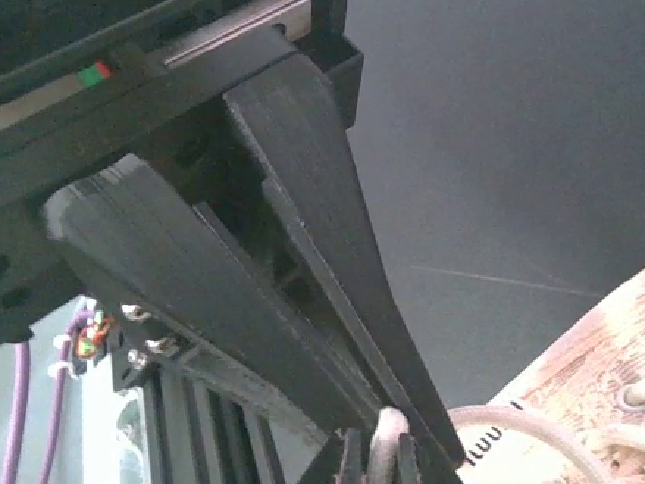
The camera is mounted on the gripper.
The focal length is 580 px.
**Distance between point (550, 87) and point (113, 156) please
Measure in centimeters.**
22.2 centimeters.

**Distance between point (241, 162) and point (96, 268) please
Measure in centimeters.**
3.5 centimeters.

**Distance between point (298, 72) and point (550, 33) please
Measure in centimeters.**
21.6 centimeters.

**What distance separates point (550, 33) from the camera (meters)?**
0.275 meters.

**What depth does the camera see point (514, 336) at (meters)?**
0.220 meters.

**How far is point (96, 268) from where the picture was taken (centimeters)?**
9.4 centimeters.

